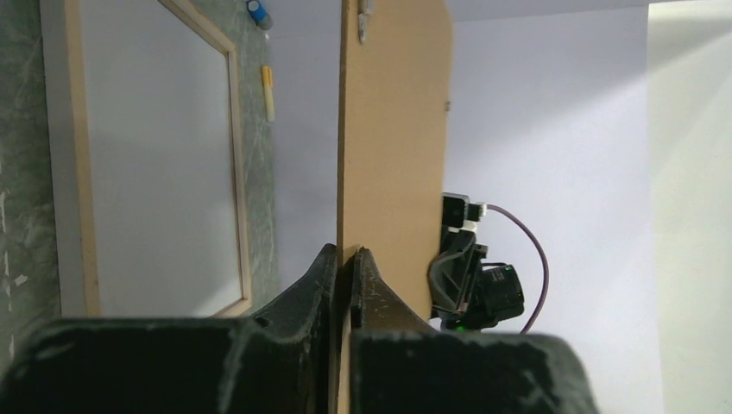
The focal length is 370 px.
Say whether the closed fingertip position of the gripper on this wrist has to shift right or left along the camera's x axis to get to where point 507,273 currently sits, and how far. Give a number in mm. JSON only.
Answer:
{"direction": "right", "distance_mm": 199}

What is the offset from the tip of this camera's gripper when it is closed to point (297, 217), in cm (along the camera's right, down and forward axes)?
(-15.8, 0.3, 75.5)

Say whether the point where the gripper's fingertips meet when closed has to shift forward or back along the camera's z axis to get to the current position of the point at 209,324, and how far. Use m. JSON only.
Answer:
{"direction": "back", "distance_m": 0.115}

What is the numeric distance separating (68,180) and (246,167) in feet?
1.359

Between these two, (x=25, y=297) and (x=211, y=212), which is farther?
(x=211, y=212)

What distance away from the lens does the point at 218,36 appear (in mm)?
580

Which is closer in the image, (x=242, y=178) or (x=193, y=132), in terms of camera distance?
(x=193, y=132)

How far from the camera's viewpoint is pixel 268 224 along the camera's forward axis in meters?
0.811

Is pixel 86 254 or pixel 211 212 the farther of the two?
pixel 211 212

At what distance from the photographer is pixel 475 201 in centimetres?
87.5

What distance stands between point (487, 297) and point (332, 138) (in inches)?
21.50

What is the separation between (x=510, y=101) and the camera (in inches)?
34.04

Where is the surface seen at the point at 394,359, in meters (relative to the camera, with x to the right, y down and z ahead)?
(0.003, 0.013, 0.032)

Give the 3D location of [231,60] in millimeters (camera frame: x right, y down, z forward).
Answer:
(-227, -254, 632)

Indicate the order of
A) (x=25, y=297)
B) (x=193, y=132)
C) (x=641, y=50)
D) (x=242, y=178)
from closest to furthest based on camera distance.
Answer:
(x=25, y=297) → (x=193, y=132) → (x=242, y=178) → (x=641, y=50)

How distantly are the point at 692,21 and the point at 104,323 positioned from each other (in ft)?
3.983

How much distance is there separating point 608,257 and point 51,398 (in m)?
1.022

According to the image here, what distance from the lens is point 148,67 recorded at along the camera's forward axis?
16.54 inches

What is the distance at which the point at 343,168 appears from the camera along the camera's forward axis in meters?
0.130

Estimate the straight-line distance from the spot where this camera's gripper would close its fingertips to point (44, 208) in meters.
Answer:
0.276

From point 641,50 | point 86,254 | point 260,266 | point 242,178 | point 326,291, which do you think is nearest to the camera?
point 326,291

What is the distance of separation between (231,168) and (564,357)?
0.649 m

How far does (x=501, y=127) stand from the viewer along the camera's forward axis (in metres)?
0.868

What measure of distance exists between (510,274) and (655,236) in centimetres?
59.0

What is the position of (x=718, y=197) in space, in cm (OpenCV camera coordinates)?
(83.2, -2.7, 86.7)

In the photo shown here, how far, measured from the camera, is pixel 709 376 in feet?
2.880

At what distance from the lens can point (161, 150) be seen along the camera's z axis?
43.6 cm
